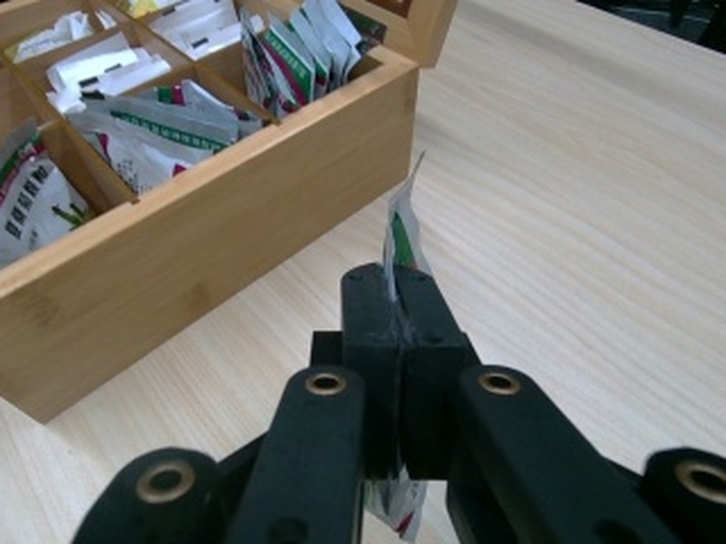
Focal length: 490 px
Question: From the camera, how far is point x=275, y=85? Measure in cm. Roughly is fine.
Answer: 22cm

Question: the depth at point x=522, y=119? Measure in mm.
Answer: 342mm

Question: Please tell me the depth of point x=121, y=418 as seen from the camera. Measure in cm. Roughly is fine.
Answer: 21cm

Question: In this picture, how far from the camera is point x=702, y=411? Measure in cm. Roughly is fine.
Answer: 22cm

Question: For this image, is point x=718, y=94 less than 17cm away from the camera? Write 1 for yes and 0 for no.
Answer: 0

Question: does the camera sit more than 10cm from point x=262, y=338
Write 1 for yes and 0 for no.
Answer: 1

